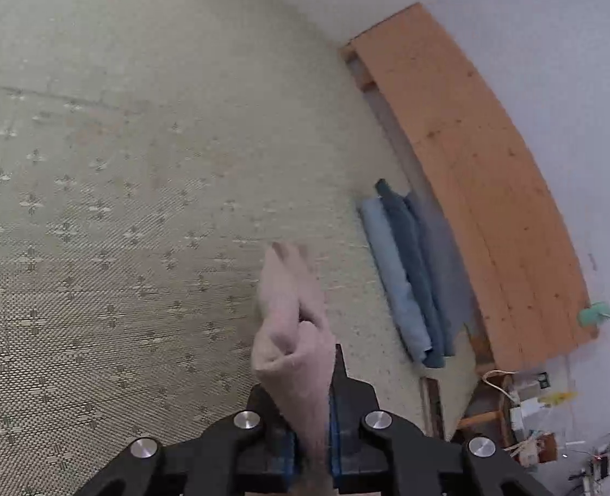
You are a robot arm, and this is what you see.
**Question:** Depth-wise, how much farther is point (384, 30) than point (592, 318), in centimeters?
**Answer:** Around 40.2 centimeters

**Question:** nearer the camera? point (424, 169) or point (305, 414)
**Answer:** Point (305, 414)

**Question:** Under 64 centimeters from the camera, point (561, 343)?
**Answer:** No

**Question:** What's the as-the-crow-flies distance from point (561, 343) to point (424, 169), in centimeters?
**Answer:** Around 77.4 centimeters

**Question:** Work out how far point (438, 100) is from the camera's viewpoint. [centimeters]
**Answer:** Around 107.4 centimeters

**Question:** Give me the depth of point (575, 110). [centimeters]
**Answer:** Around 83.1 centimeters

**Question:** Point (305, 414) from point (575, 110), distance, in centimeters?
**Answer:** Around 134.1 centimeters

